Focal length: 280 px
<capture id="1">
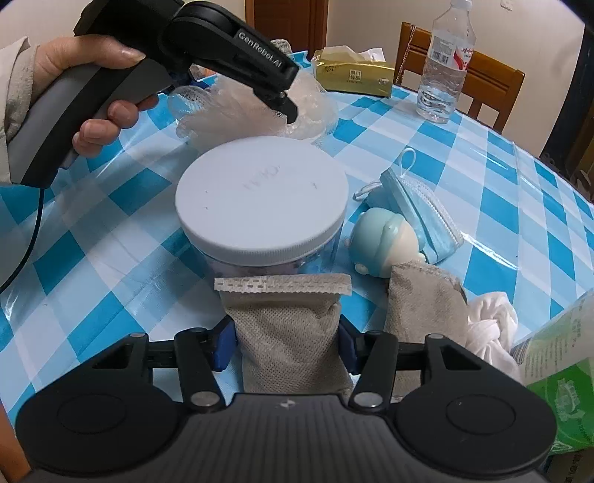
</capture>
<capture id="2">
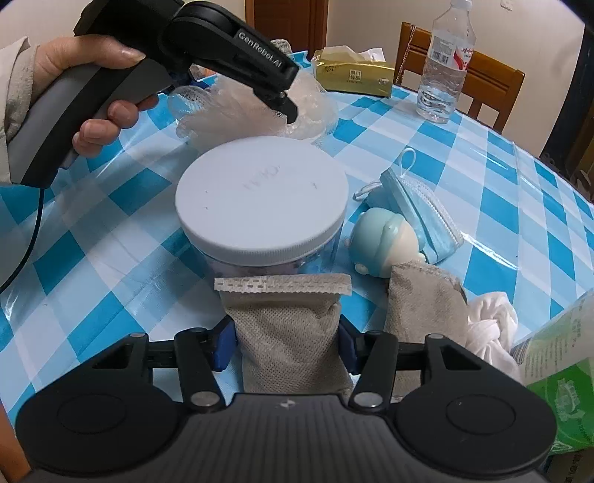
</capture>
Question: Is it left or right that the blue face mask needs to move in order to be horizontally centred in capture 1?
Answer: Left.

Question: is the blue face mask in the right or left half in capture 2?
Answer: Right.

